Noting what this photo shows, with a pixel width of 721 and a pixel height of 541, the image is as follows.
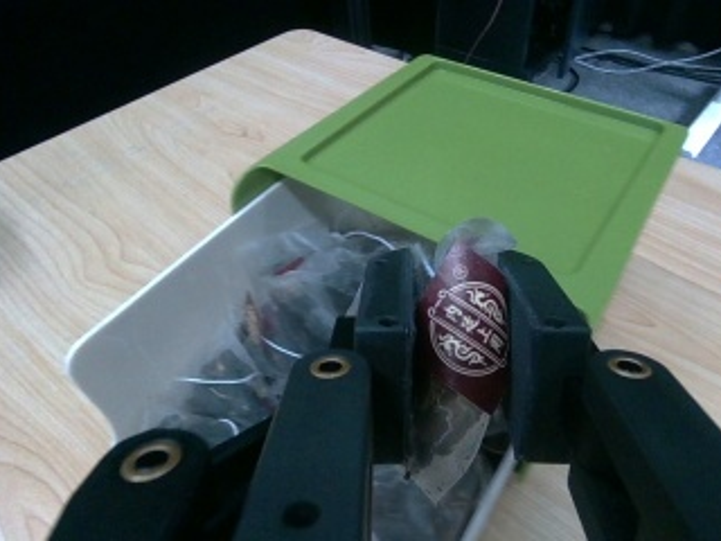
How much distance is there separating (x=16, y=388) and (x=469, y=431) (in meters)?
0.299

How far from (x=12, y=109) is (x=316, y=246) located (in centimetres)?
84.4

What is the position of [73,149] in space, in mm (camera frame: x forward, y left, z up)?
(461, 256, 108)

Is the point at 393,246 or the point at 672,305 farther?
the point at 672,305

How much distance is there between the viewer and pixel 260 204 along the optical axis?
205 mm

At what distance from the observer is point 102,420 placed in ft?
0.894

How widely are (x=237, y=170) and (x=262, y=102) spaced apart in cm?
11.1

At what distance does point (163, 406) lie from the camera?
0.193m

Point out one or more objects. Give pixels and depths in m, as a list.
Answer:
- small packet [469, 325]: 0.084 m
- green lid [490, 145]: 0.205 m
- open white box [167, 309]: 0.188 m

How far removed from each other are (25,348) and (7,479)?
0.271ft

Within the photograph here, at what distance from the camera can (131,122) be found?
0.487 m

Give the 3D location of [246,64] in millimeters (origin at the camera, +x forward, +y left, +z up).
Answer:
(557, 125, 230)

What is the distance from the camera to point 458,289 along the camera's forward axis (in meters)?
0.087

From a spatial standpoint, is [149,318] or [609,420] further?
[149,318]

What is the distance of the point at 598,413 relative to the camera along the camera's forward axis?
0.064m

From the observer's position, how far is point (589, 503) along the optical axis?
68 millimetres

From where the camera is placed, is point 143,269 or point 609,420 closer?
point 609,420

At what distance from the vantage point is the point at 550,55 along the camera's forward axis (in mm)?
1591
